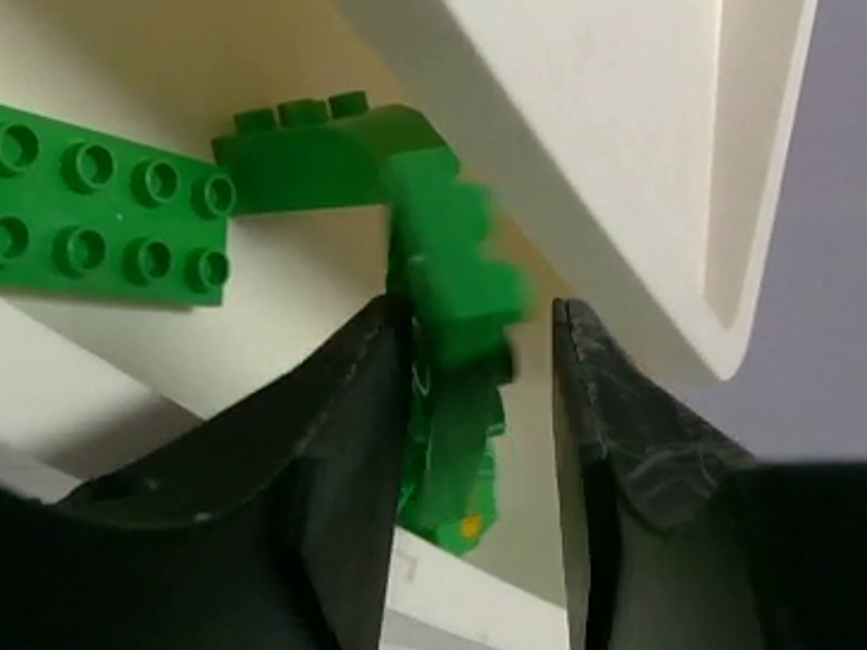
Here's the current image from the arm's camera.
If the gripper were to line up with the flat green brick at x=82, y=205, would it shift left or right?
left
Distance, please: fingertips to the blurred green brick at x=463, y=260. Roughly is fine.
13 mm
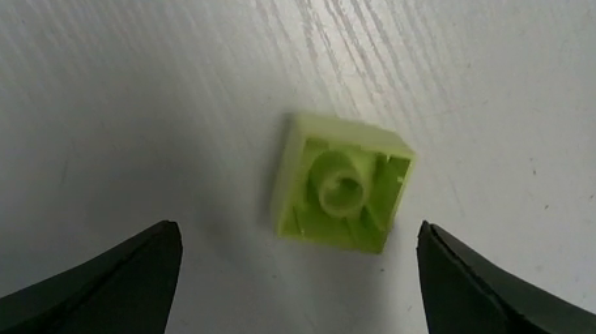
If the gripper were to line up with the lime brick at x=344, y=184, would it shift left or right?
right
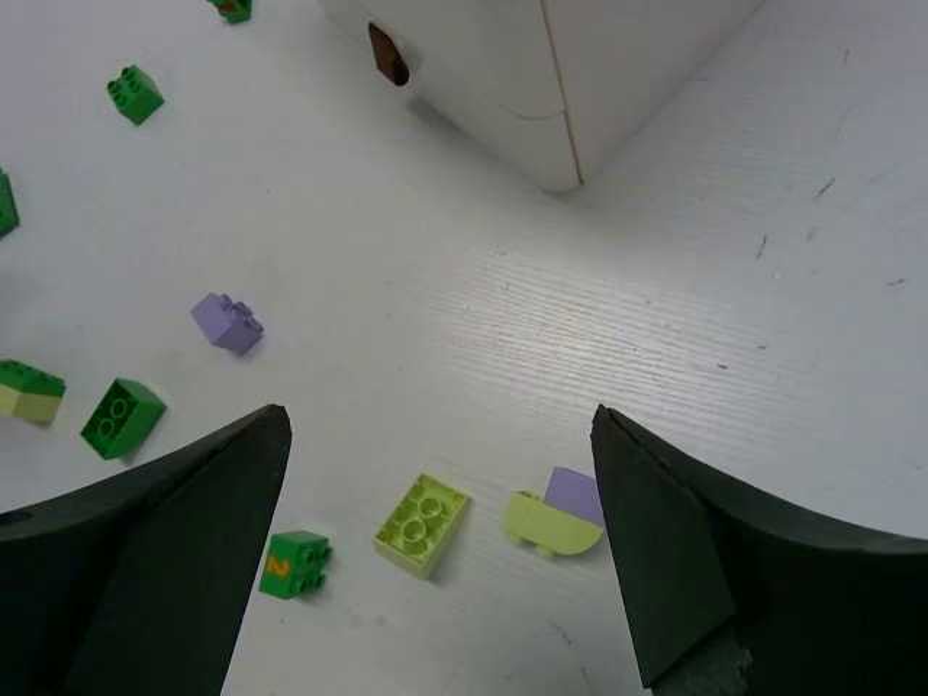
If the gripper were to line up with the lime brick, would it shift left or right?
left
